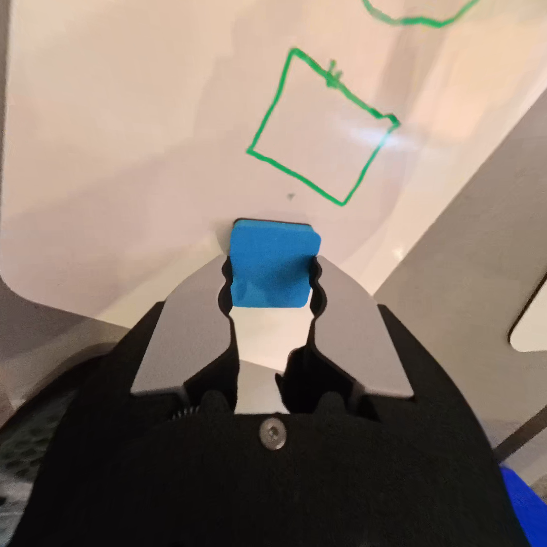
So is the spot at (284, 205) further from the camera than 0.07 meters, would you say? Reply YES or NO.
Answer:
YES
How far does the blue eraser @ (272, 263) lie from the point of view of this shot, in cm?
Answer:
That's 12.9 centimeters.
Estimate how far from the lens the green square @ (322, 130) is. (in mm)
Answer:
It's roughly 122 millimeters from the lens.
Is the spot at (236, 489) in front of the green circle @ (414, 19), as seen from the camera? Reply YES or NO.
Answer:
YES
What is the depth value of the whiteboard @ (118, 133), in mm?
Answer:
Its depth is about 112 millimeters.
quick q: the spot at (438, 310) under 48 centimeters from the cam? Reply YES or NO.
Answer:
YES
